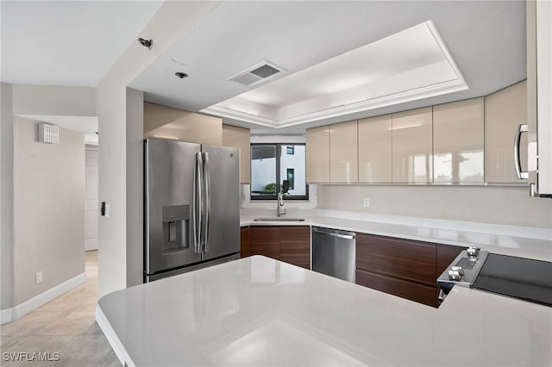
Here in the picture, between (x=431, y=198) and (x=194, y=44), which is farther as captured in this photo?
(x=431, y=198)

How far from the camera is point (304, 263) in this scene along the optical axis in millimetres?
3342

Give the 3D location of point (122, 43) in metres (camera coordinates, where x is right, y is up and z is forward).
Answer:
(-1.09, 0.99, 1.98)

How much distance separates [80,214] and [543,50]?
4.49 metres

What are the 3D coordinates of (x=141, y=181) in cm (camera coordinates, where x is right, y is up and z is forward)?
(-106, 2, 223)

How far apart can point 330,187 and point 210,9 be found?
3029 millimetres

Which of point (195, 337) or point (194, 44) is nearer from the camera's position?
point (195, 337)

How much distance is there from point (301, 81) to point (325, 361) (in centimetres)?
256

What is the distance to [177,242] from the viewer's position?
7.88 feet

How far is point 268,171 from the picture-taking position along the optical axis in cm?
419

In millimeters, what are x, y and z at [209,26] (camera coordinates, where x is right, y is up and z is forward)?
(-318, 748, 1337)

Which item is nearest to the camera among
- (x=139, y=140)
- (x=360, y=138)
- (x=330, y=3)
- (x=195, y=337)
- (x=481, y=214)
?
(x=195, y=337)

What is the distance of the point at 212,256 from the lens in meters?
2.57

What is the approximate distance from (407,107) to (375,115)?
0.39 metres

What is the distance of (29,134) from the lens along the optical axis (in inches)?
114

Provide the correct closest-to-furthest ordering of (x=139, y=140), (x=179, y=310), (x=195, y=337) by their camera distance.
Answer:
1. (x=195, y=337)
2. (x=179, y=310)
3. (x=139, y=140)

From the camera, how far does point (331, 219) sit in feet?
12.0

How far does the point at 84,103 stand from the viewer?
9.25 feet

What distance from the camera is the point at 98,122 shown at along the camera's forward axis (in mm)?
2703

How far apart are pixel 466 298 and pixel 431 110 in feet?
6.96

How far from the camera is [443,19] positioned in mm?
1280

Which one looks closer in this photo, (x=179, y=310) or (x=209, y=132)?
(x=179, y=310)

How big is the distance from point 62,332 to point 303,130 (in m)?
3.39
